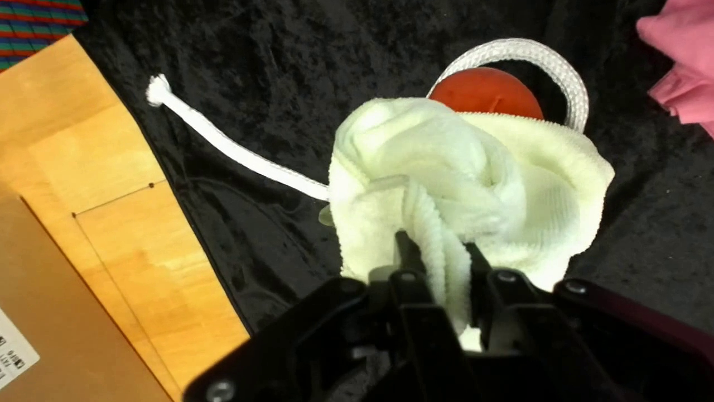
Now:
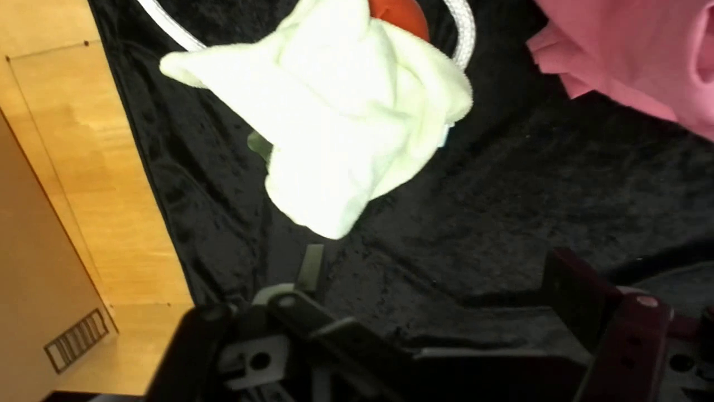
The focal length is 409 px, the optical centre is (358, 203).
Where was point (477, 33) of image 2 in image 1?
[588, 95]
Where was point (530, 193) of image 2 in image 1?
[681, 252]
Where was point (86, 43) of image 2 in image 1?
[151, 185]
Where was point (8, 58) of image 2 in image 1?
[74, 214]
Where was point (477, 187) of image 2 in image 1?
[614, 256]
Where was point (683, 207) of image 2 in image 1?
out of view
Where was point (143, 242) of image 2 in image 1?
hidden
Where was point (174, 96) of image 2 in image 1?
[250, 221]
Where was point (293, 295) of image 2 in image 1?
on the gripper
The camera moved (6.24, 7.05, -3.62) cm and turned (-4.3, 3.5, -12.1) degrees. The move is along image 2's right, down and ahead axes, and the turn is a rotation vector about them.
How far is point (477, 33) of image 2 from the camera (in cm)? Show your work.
Match in image 1: (588, 95)
Lens distortion: small
Without the rotation = (588, 95) rotated by (4.3, -3.5, 12.1) degrees = (580, 114)
Parallax in x = 580 - 477 = 103 px
Pixels from centre = 580 - 358 = 222 px
Depth = (focal length * move right - pixels from centre * move ahead) / parallax = (409 * 6.24 - 222 * (-3.62)) / 103 = (2552.16 - (-803.64)) / 103 = 3355.8 / 103 = 32.6 cm
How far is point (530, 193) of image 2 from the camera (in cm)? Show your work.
Match in image 1: (681, 252)
Lens distortion: small
Without the rotation = (681, 252) rotated by (4.3, -3.5, 12.1) degrees = (626, 280)
Parallax in x = 626 - 530 = 96 px
Pixels from centre = 626 - 358 = 268 px
Depth = (focal length * move right - pixels from centre * move ahead) / parallax = (409 * 6.24 - 268 * (-3.62)) / 96 = (2552.16 - (-970.16)) / 96 = 3522.32 / 96 = 36.7 cm
